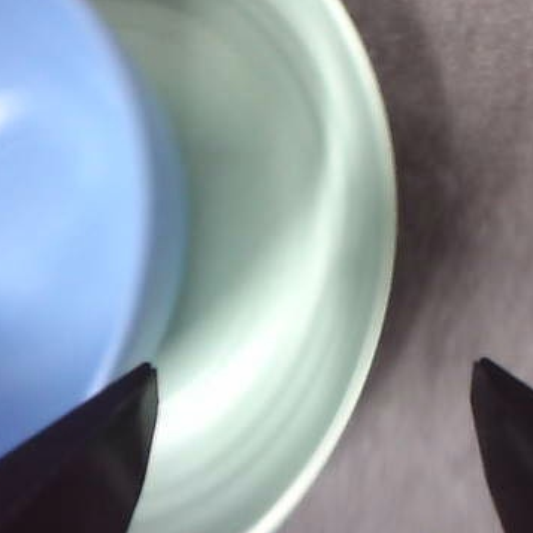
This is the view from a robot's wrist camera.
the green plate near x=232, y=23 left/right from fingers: 2.3 cm to the left.
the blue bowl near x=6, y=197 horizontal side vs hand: Left.
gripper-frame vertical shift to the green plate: 5.6 cm up.
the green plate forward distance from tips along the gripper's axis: 9.1 cm.
